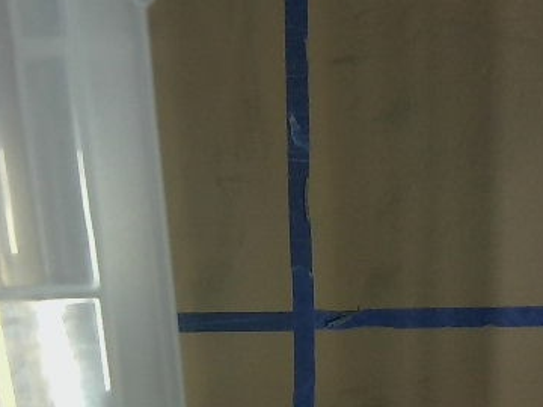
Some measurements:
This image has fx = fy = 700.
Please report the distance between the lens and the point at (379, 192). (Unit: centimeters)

About 31.7 cm

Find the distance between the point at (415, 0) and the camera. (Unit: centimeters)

About 30.0 cm

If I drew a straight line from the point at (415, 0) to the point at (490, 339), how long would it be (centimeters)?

About 15.9 cm

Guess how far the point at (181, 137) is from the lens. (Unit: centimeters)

About 31.3 cm

